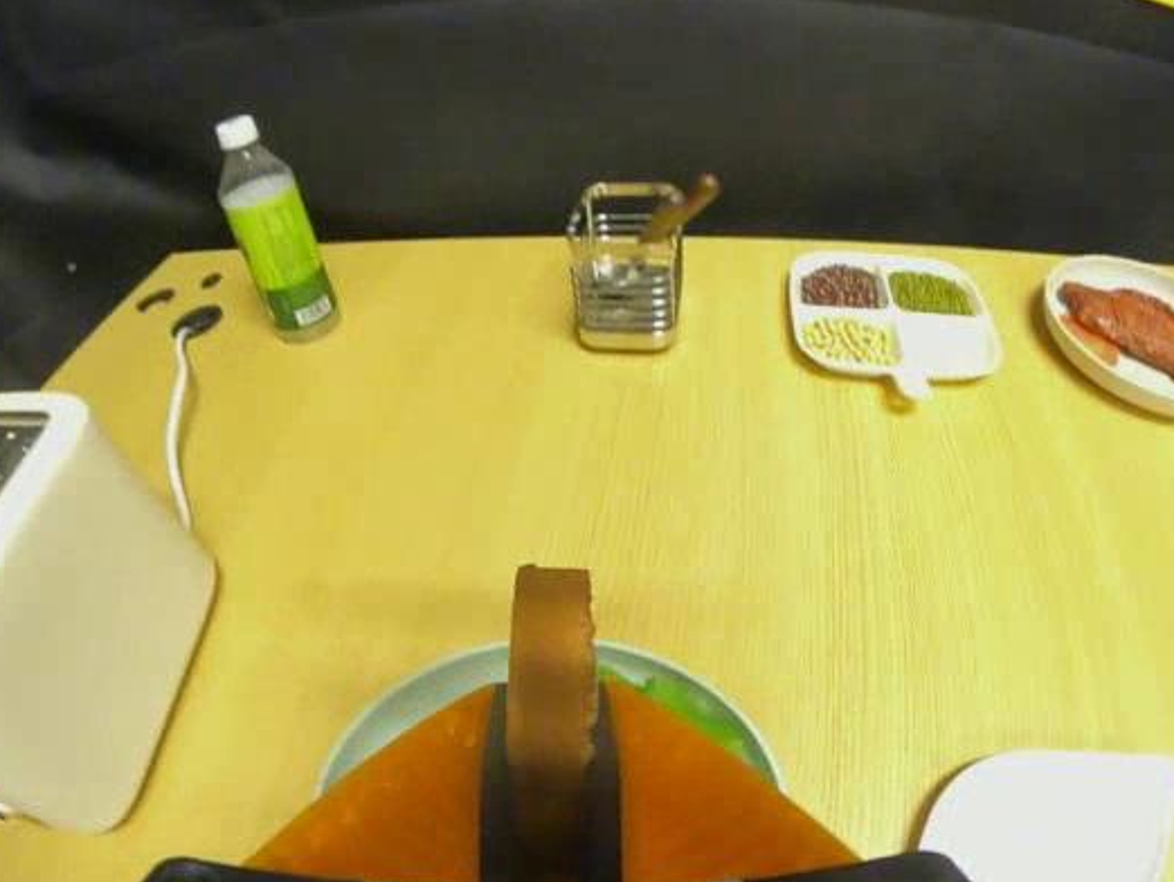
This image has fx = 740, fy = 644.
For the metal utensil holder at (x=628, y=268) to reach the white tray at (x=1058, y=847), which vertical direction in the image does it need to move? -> down
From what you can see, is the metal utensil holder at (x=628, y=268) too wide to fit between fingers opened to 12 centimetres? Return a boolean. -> false
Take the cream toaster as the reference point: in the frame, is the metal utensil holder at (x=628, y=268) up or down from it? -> up
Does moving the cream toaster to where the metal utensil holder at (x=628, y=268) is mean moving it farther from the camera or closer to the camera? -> farther
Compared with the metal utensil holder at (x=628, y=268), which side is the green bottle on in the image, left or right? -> left
